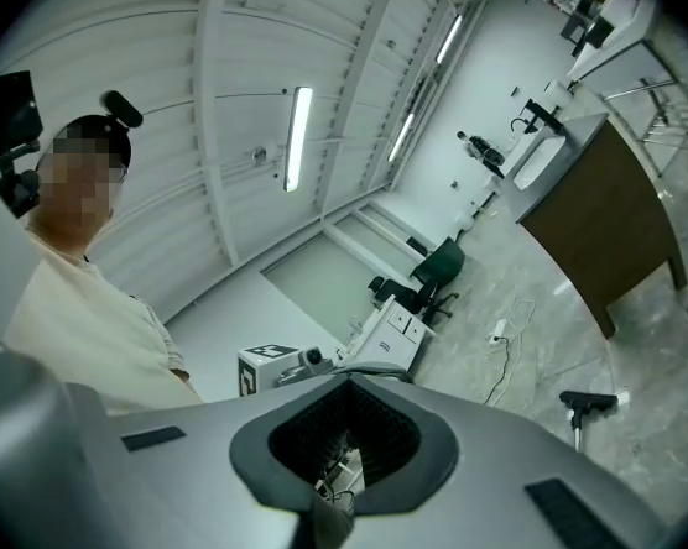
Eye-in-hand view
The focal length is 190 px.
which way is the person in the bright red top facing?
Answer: The person's top is a pale cream colour, not bright red, and their face is blurred out but seems turned toward the camera side.
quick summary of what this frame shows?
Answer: A tilted wide-angle view of a white-walled room with a person at the left, a sink counter at the right, a desk and chair further back, and grey gripper hardware in the foreground.
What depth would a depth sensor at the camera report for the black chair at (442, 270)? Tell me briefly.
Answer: Close to 3.05 metres.
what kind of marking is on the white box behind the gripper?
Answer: black square marker-like patterns
